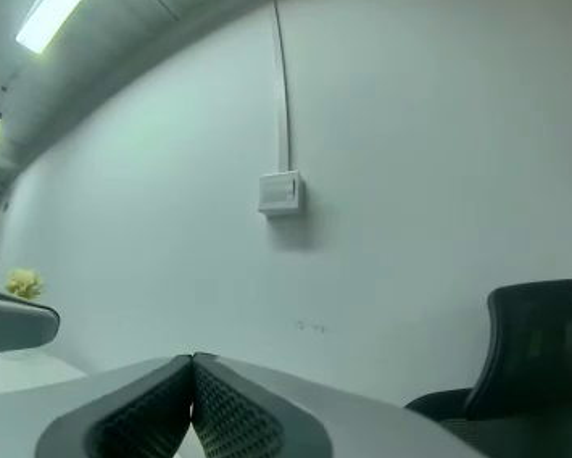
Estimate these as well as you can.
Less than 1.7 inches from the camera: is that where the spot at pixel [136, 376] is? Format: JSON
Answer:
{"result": false}
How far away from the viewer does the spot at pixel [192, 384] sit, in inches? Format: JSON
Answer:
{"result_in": 3.6}
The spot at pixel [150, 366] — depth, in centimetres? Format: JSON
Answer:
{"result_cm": 8.2}
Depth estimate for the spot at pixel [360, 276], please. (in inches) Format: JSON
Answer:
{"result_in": 19.2}
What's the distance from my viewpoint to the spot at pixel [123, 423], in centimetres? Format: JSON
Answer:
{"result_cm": 5.1}
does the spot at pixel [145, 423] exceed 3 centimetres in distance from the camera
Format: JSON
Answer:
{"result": true}
